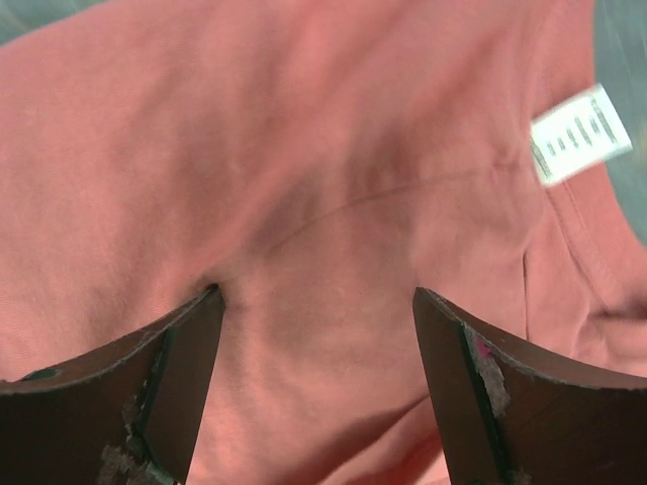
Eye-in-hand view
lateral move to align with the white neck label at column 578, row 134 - right: 11.0 cm
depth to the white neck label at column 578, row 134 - 16.3 cm
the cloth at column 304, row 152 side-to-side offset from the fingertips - left: 0.4 cm
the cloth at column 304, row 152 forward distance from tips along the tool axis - 4.0 cm
